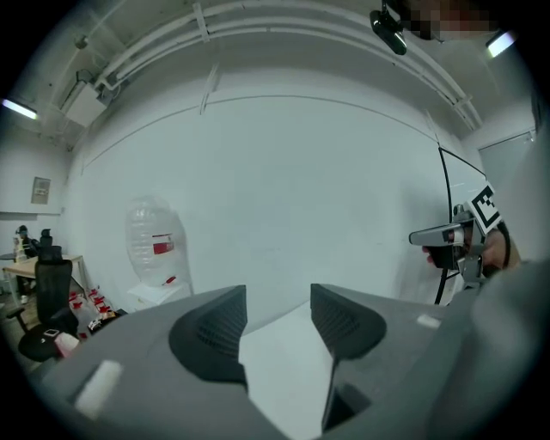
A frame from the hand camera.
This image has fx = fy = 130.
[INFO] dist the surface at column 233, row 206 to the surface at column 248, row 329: 80cm
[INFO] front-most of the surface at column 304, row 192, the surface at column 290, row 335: the surface at column 290, row 335
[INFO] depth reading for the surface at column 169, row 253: 59cm
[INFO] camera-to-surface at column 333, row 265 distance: 71cm
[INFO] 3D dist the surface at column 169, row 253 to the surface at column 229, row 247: 35cm
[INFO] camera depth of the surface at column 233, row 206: 71cm
